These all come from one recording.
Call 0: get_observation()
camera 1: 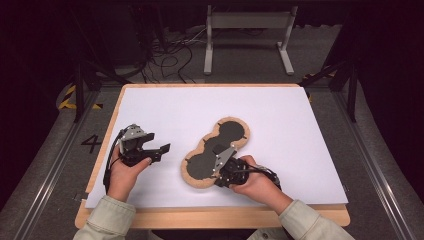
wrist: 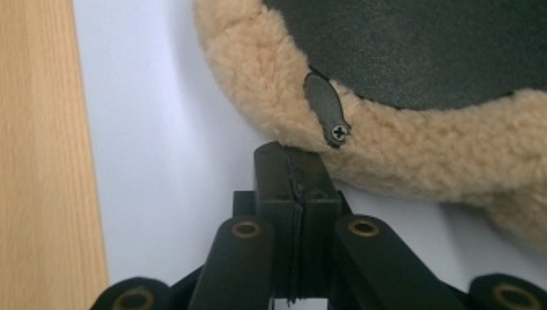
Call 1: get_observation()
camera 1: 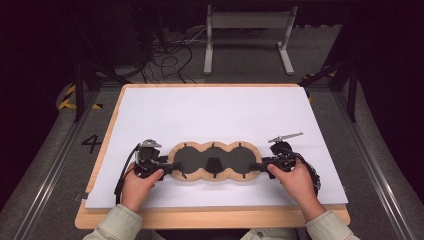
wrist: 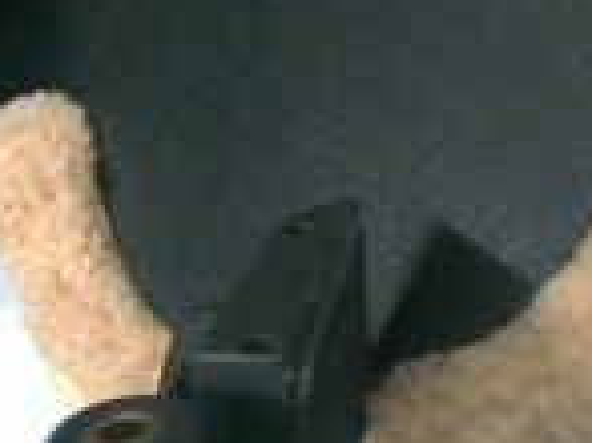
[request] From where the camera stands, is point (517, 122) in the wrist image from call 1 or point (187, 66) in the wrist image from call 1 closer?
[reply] point (517, 122) in the wrist image from call 1
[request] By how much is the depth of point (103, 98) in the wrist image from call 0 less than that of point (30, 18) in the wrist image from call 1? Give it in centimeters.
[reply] 4.4cm
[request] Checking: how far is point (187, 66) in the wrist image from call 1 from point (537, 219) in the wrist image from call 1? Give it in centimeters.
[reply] 6.5cm
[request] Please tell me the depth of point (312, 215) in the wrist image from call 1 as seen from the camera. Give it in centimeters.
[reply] 9.9cm
